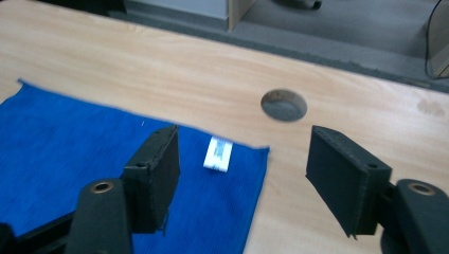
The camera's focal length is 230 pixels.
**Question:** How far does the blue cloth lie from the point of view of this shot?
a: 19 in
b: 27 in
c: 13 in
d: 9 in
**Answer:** d

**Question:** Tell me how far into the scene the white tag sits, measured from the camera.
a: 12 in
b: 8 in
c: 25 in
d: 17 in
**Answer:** b

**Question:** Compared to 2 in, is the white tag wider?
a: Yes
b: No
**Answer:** b

